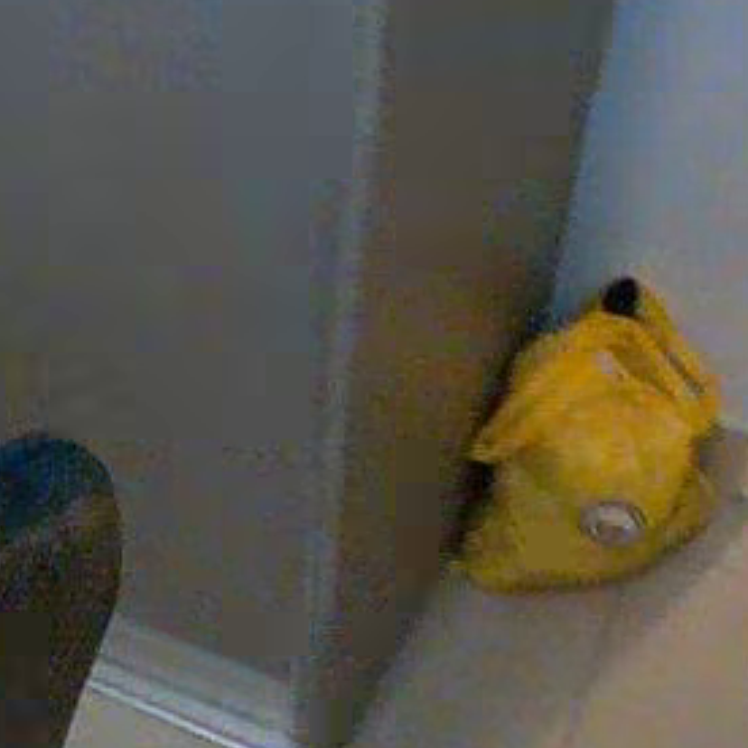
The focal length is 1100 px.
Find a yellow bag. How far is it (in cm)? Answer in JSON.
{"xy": [592, 443], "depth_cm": 100.4}
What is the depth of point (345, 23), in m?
0.58
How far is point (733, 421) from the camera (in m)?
1.21
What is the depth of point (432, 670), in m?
1.02
